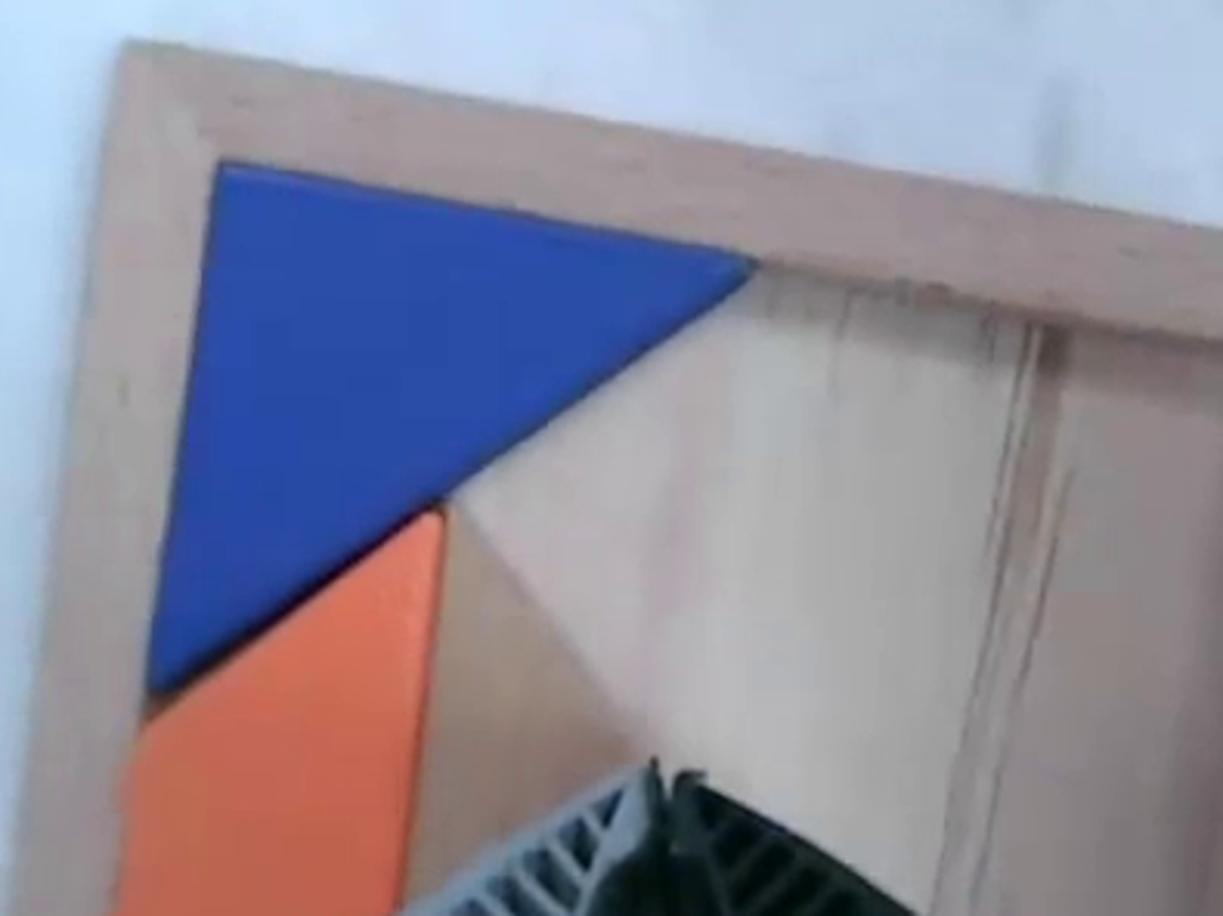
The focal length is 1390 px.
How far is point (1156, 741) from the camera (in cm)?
13.9
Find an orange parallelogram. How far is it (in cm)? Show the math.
Location: (274, 775)
Endpoints: (126, 832), (402, 866)
Size in the image = sqrt((402 - 126)^2 + (866 - 832)^2) = 278 px
True size: about 2.8 cm
Distance = focal length * true size / size in the image = 1390 * 2.8 / 278 = 14.0 cm
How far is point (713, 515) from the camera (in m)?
0.142
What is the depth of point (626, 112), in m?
0.142
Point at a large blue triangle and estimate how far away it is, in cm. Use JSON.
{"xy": [385, 335], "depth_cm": 14.1}
